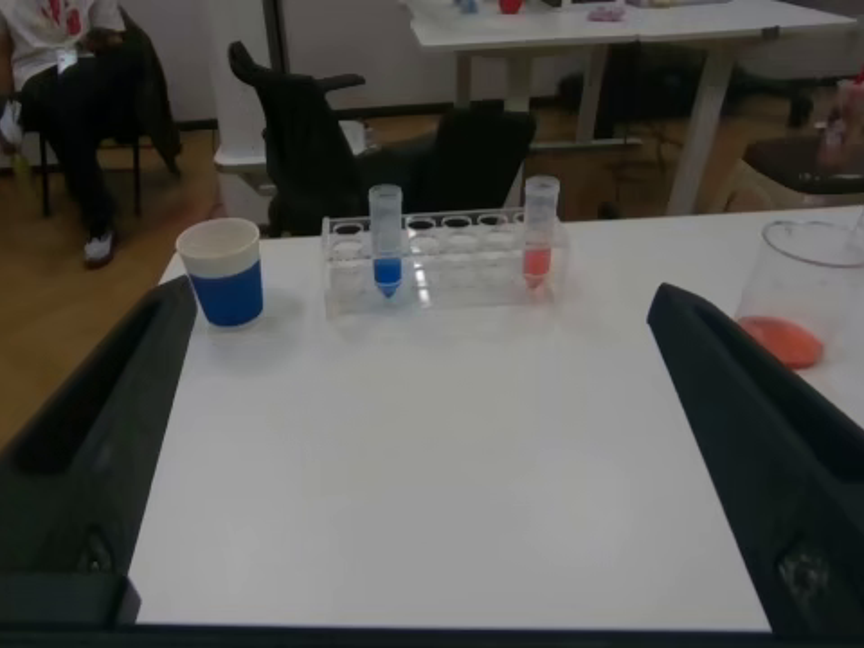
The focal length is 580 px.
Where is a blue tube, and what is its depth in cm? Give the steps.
Position in the image: (386, 234)
Edges: (383, 184), (394, 295)
Size in pixels = √((394 − 383)² + (295 − 184)²) = 112 px
Actual size ≈ 10.9 cm
Distance from the camera = focal length × actual size / size in pixels = 580 × 10.9 / 112 = 56.4 cm
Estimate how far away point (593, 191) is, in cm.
239.7
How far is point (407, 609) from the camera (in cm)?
34.5
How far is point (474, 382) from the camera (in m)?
0.496
